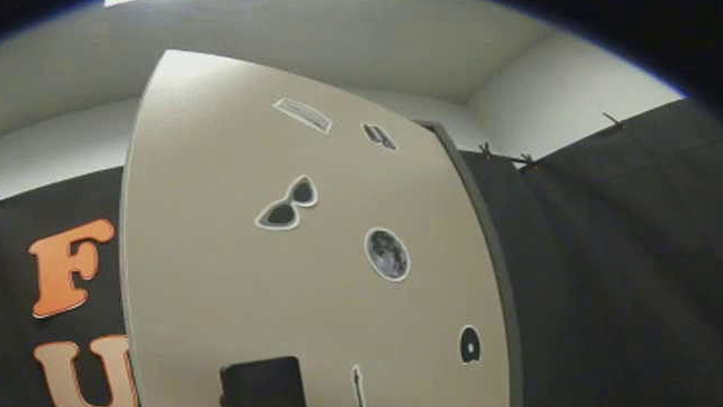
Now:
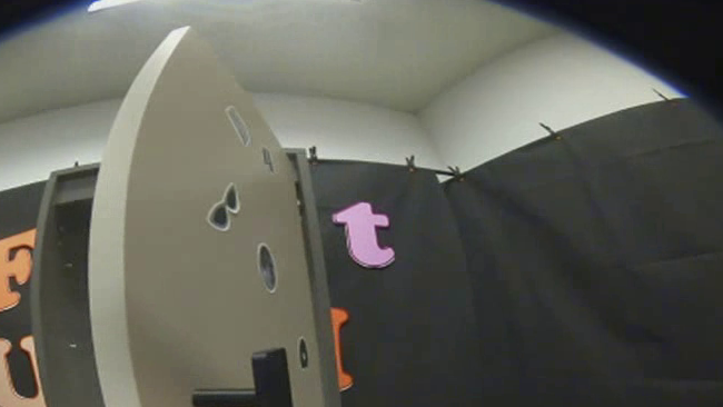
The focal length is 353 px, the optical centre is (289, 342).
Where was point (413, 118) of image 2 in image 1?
[462, 108]
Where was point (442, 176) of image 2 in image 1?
[517, 163]
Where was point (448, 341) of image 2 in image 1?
[547, 333]
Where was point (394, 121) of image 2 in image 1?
[444, 111]
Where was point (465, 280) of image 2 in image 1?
[557, 269]
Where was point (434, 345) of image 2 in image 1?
[534, 337]
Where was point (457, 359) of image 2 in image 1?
[556, 352]
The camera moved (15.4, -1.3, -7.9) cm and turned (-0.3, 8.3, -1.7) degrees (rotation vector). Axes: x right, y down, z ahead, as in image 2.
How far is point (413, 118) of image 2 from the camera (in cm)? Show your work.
In image 1: (462, 108)
Lens distortion: too large to triangulate
Estimated depth ≈ 211.9 cm
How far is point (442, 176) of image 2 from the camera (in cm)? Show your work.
In image 1: (517, 163)
Lens distortion: too large to triangulate
Estimated depth ≈ 130.4 cm
